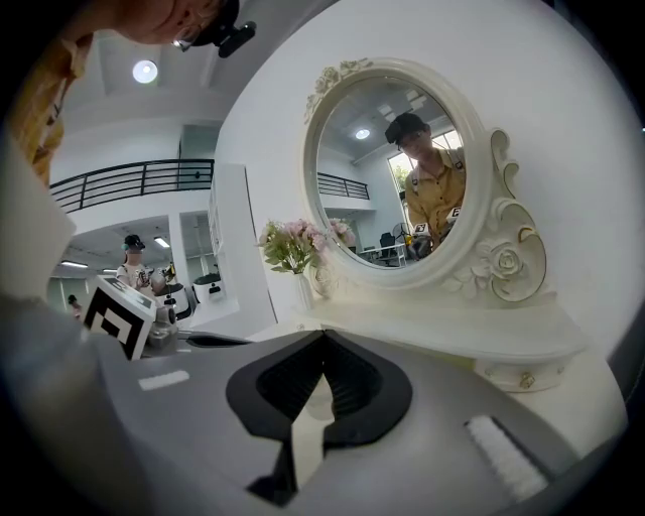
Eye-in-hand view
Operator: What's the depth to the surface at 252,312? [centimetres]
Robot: Its depth is about 99.2 centimeters.
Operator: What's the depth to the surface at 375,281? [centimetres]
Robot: Its depth is about 38.6 centimeters.
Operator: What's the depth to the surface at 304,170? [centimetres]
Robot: Its depth is about 48.3 centimeters.
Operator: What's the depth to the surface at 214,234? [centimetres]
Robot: Its depth is about 133.2 centimeters.
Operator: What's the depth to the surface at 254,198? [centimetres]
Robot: Its depth is about 96.8 centimeters.
